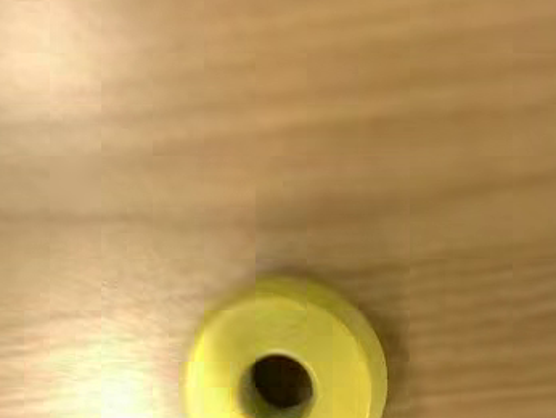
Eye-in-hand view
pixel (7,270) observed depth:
174 millimeters
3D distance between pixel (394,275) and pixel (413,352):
20 millimeters
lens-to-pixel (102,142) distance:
171 millimeters
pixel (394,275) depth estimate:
157 millimeters
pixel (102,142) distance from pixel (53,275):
39 millimeters
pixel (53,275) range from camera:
172 millimeters
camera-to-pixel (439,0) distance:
157 millimeters
